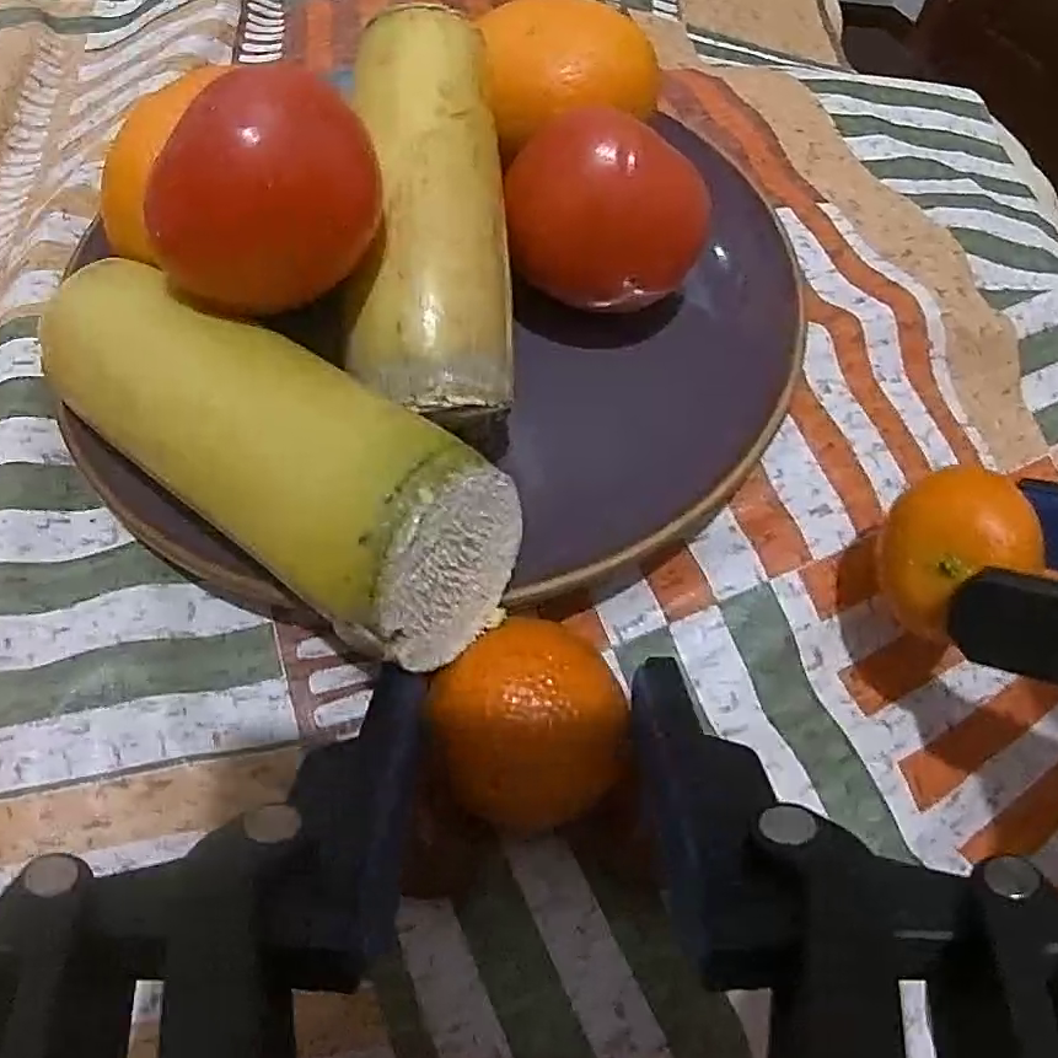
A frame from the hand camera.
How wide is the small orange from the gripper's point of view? around 3.2 cm
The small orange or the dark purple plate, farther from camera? the dark purple plate
